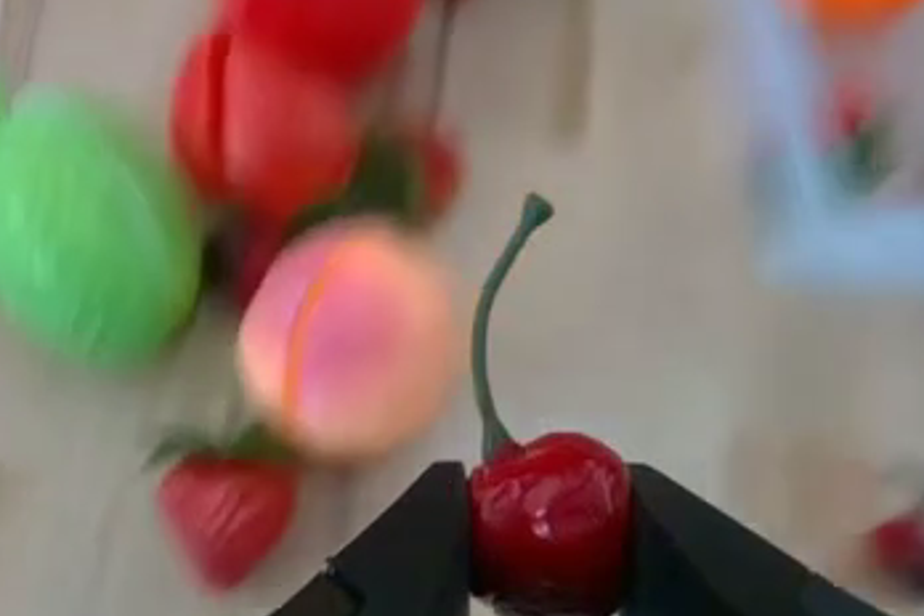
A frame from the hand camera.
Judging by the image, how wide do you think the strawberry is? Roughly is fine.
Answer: About 0.03m.
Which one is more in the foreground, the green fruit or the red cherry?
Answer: The red cherry.
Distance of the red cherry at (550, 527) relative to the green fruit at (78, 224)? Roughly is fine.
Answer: About 0.15m.
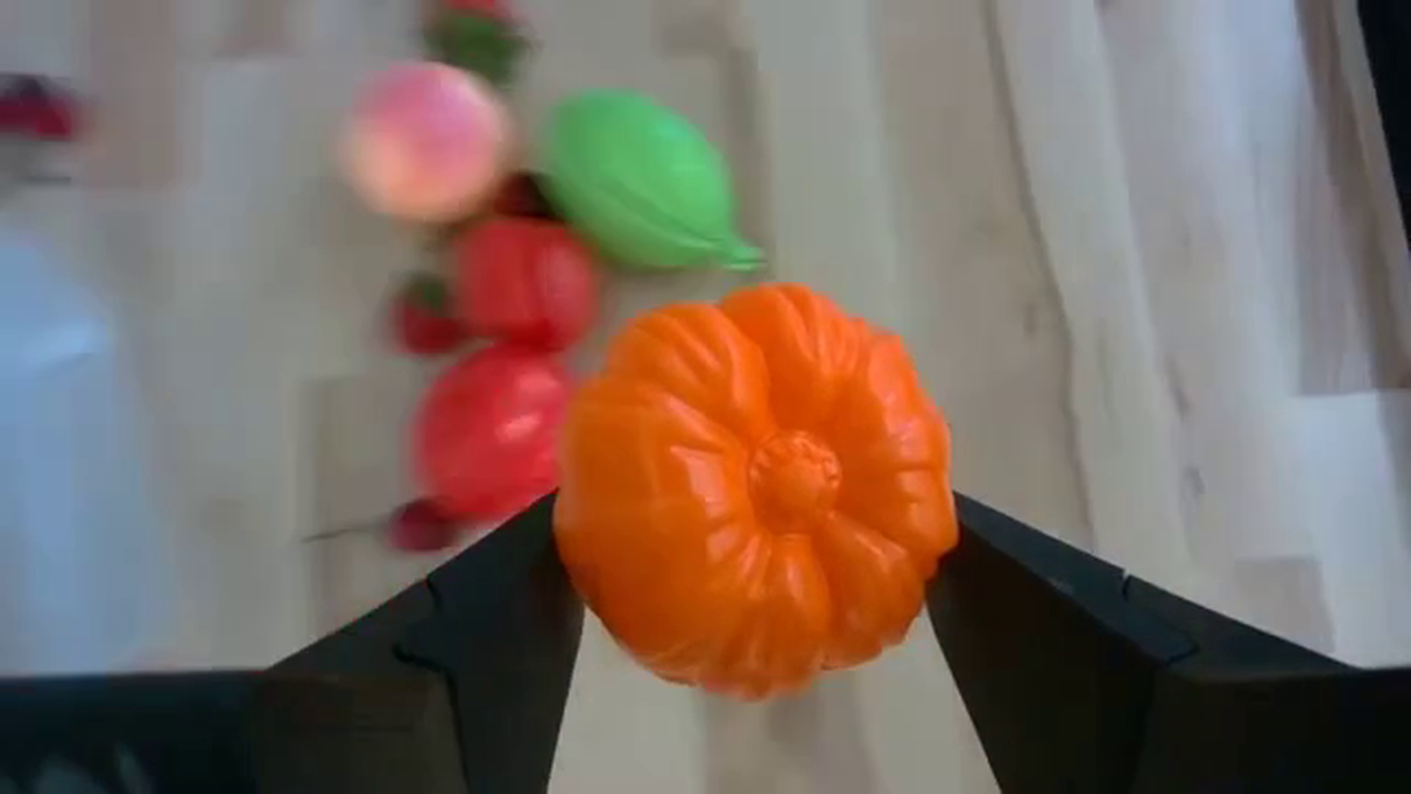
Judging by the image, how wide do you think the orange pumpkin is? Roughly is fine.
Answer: About 0.05m.
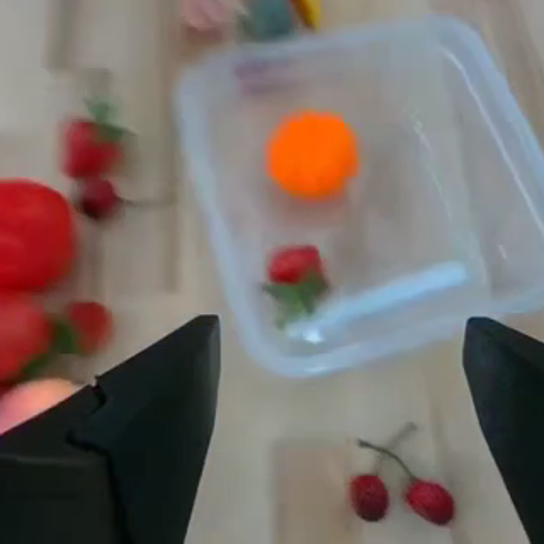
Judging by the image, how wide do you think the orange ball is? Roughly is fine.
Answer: About 0.05m.
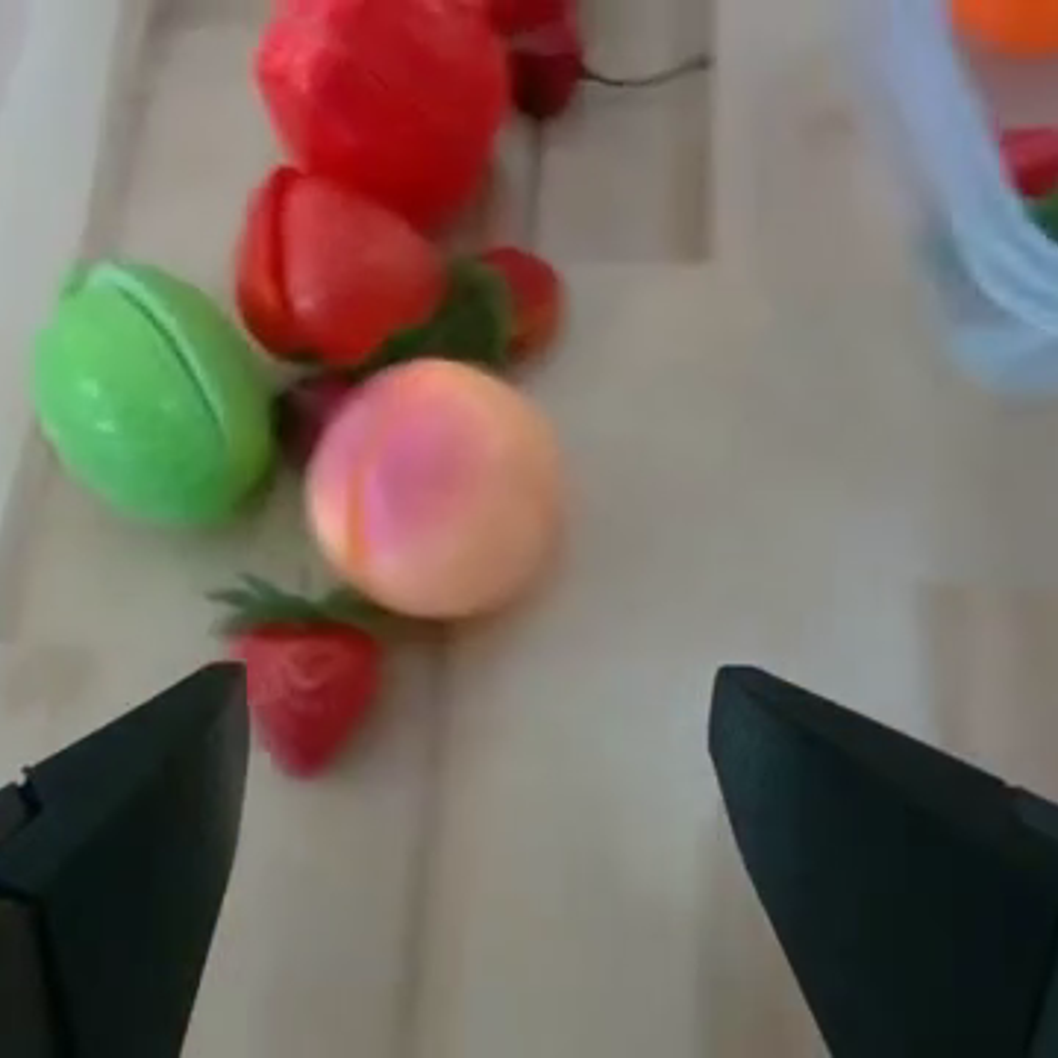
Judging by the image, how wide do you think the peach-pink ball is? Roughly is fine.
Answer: About 0.05m.
